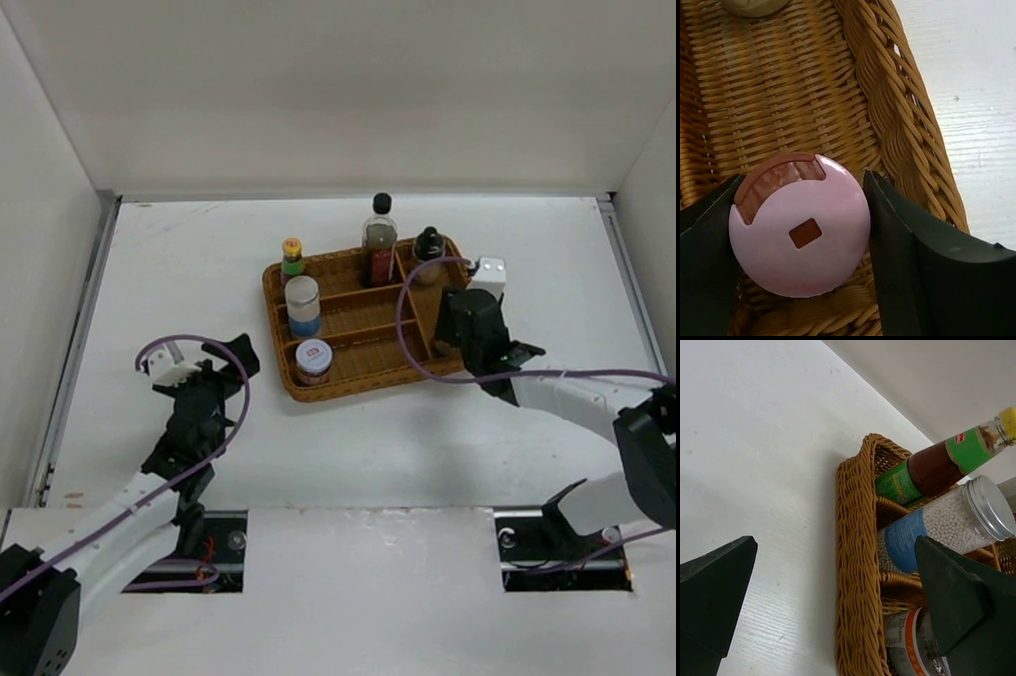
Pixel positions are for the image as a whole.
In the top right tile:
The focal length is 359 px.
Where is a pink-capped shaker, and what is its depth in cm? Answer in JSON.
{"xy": [800, 230], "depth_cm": 11.4}
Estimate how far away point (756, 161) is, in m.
0.23
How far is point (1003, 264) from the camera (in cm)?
4.2
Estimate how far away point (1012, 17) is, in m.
0.25
